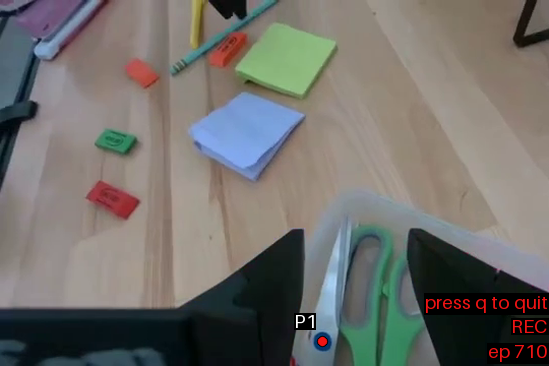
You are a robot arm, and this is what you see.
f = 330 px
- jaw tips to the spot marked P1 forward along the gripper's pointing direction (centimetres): 5.2
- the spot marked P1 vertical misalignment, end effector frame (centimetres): down: 9.7
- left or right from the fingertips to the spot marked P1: left
